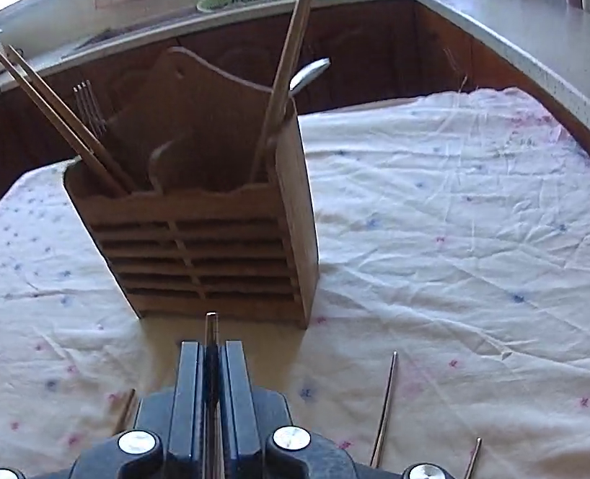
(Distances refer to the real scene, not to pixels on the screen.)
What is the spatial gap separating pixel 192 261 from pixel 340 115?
0.345 meters

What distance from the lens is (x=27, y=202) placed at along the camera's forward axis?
550 millimetres

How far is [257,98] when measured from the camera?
27.2cm

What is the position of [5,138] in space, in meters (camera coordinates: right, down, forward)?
(-1.021, -0.373, 1.317)

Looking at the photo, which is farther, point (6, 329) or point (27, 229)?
point (27, 229)

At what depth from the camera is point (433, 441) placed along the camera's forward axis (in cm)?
22.8

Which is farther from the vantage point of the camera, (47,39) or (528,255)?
(47,39)

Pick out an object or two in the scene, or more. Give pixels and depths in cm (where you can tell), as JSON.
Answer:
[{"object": "fork", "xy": [91, 109], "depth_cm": 28.8}, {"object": "sink", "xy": [193, 12]}, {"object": "spoon", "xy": [305, 73]}]

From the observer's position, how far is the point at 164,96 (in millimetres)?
282

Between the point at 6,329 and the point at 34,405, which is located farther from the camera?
the point at 6,329

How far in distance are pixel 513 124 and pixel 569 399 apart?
362mm

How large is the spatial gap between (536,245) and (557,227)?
0.035 metres

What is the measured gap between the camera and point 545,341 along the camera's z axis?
0.861 feet

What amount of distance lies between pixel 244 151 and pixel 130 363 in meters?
0.174

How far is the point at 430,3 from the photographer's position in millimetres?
946

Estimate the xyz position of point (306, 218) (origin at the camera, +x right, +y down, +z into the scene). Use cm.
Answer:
(0.8, -1.4, 30.0)

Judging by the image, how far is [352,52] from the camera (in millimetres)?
1245

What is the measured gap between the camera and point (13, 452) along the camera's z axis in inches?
9.49
